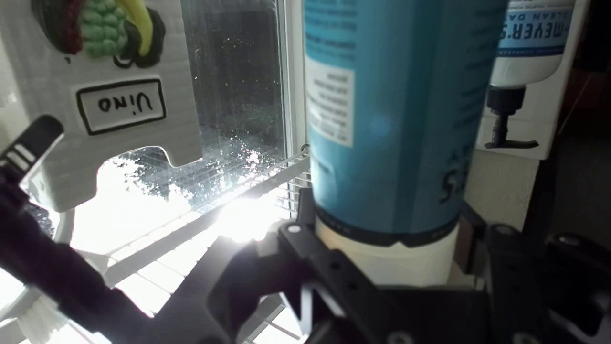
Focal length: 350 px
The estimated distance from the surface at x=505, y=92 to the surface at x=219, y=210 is 15 in.
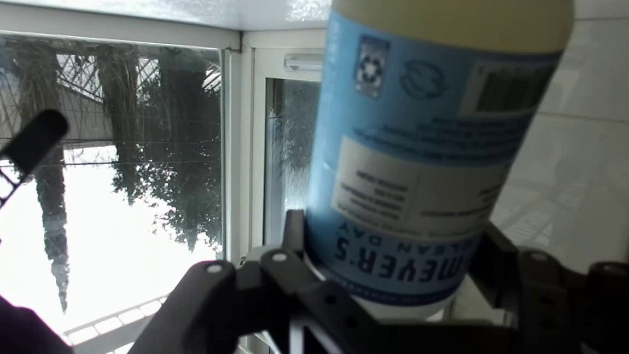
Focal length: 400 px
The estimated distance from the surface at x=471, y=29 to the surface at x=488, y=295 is 4 in.
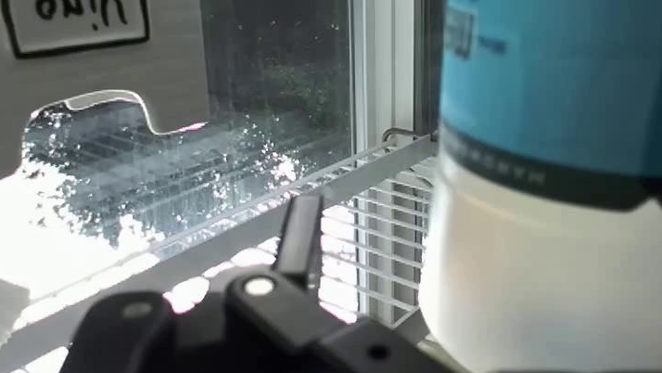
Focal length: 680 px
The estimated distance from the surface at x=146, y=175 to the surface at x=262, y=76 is 6 in.
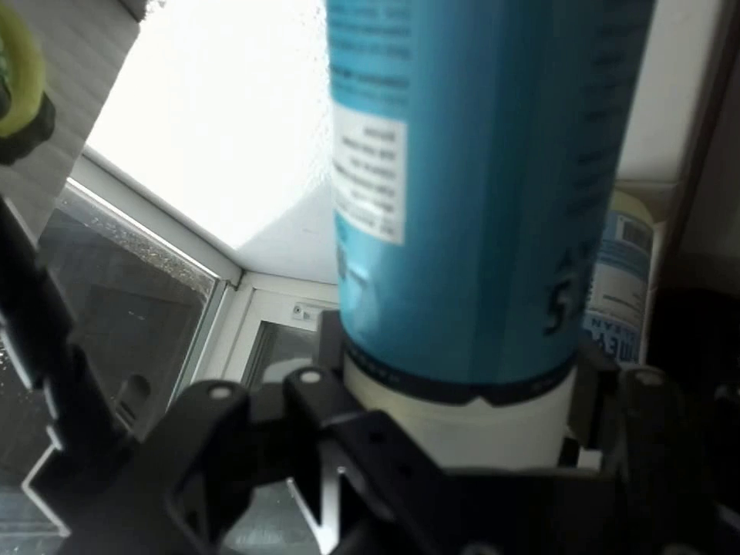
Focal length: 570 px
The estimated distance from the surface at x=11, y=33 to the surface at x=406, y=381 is 8 in.
